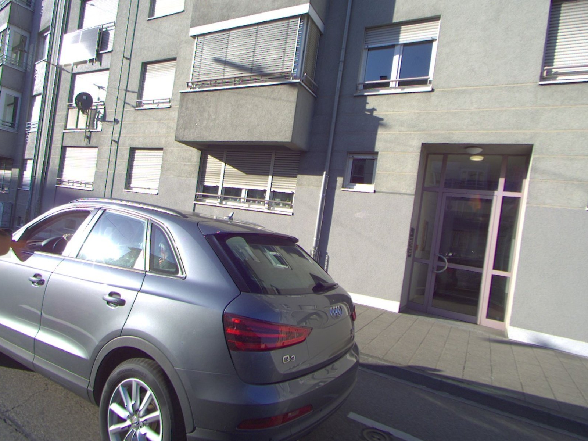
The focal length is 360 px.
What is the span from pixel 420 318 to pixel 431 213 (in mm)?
3822

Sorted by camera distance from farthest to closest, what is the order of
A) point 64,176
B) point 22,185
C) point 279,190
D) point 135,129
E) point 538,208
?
point 22,185 → point 64,176 → point 135,129 → point 279,190 → point 538,208

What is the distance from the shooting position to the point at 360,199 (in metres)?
7.95

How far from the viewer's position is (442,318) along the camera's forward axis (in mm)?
7571

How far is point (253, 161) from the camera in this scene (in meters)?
9.48

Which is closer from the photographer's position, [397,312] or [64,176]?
[397,312]

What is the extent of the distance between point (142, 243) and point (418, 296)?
338 inches

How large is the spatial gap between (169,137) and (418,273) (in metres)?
7.93

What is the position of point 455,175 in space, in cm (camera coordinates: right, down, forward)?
(452, -120, 1052)

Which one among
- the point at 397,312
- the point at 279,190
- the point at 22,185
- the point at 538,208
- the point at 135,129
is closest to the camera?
the point at 538,208

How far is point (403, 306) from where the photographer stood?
25.2ft

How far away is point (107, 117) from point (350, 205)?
932 centimetres

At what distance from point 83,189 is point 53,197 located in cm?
194

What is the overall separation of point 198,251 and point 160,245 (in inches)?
31.4

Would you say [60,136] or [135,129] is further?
[60,136]

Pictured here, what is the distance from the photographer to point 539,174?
6.56m

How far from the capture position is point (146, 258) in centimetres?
263

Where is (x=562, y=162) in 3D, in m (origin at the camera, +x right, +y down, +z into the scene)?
(4.53, -0.94, 6.44)

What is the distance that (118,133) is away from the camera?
11.9 meters

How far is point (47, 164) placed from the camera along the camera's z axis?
13732mm

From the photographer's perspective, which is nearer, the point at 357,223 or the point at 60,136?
the point at 357,223

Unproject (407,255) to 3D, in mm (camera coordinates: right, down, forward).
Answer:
(2268, 693, 7444)

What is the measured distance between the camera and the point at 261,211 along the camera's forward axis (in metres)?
9.10
